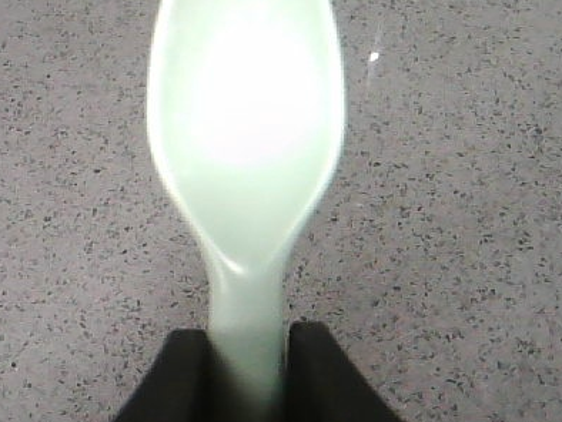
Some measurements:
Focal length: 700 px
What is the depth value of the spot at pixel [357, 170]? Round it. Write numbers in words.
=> thirty-three centimetres
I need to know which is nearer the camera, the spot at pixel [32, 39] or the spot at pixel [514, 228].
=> the spot at pixel [514, 228]
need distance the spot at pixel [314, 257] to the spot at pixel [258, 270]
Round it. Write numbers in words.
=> twenty centimetres
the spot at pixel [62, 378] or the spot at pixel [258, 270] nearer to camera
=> the spot at pixel [258, 270]
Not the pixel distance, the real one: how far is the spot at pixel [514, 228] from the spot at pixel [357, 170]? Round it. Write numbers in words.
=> seven centimetres
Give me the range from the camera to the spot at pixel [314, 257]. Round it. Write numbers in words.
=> thirty-one centimetres
